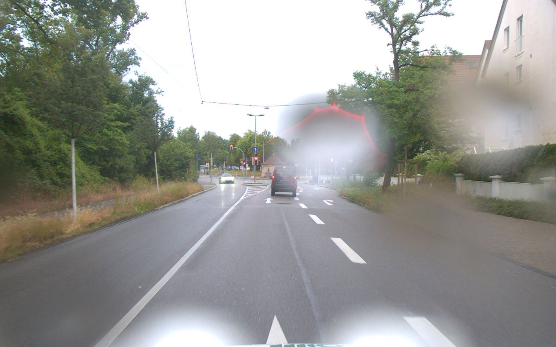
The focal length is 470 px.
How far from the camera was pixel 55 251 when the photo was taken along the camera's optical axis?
9.28 m

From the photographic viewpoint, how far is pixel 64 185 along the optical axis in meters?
23.6

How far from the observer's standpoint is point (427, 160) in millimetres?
30827

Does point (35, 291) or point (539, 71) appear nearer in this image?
point (35, 291)

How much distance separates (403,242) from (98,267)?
20.9ft

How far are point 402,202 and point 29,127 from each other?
17.4m

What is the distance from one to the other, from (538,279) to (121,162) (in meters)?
30.1

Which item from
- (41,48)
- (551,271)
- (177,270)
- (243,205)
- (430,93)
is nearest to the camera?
(177,270)

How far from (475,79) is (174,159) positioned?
3068 cm

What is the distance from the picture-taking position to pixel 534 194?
17.6 metres

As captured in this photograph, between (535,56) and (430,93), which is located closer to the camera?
(430,93)

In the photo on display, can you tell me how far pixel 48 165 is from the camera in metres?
23.1

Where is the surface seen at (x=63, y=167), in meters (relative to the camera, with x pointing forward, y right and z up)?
(23.83, -11.16, 0.14)

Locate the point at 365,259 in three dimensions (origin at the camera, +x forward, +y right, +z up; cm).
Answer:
(826, 146, -149)

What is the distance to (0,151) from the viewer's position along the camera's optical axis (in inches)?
733

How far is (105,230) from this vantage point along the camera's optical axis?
13512 millimetres

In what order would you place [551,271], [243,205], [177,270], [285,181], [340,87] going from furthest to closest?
[285,181] > [340,87] > [243,205] > [551,271] > [177,270]

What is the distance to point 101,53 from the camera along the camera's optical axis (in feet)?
42.3

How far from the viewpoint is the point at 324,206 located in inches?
829

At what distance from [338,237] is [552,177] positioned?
986cm

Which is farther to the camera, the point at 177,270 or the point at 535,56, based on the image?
the point at 535,56

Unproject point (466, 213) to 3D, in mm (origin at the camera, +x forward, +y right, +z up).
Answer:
(17692, 6942, -1532)

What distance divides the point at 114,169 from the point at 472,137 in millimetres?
28449
